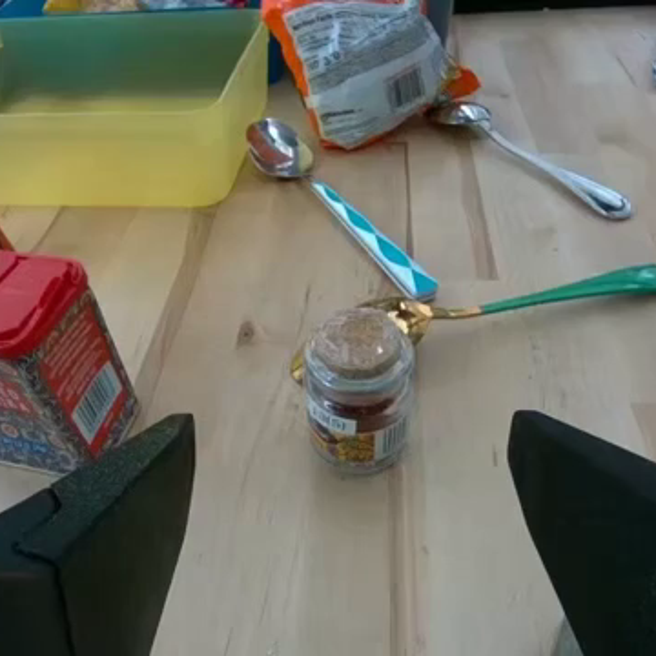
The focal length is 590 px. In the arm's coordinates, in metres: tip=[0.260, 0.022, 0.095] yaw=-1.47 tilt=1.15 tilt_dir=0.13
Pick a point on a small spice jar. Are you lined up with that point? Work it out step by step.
Small spice jar: pixel (361, 387)
Going straight down, the gripper lands at: (362, 647)
Error right in the picture ≈ 0.005 m
Error up in the picture ≈ 0.067 m
Picture right, in the arm's axes = (cos(yaw), sin(yaw)) = (cos(-1.47), sin(-1.47)) = (0.101, -0.995)
Picture up, in the arm's axes = (-sin(yaw), cos(yaw)) = (0.995, 0.101)
Move = error right × picture right + error up × picture up = 0.005 × (0.101, -0.995) + 0.067 × (0.995, 0.101) = (0.067, 0.002) m
Goal = tip + move = (0.260, 0.022) + (0.067, 0.002) = (0.327, 0.024) m
Length of the move = √(0.067² + 0.002²) = 0.067 m
Lined up (within 0.02 m)? 0.067 ≥ 0.02, so no
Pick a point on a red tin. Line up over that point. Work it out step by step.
Red tin: pixel (4, 356)
Going straight down, the gripper lands at: (362, 647)
Error right in the picture ≈ -0.109 m
Error up in the picture ≈ 0.066 m
Picture right, in the arm's axes = (cos(yaw), sin(yaw)) = (cos(-1.47), sin(-1.47)) = (0.101, -0.995)
Picture up, in the arm's axes = (-sin(yaw), cos(yaw)) = (0.995, 0.101)
Move = error right × picture right + error up × picture up = -0.109 × (0.101, -0.995) + 0.066 × (0.995, 0.101) = (0.055, 0.115) m
Goal = tip + move = (0.260, 0.022) + (0.055, 0.115) = (0.315, 0.137) m
Length of the move = √(0.055² + 0.115²) = 0.127 m
Already lined up (within 0.02 m)? 0.127 ≥ 0.02, so no
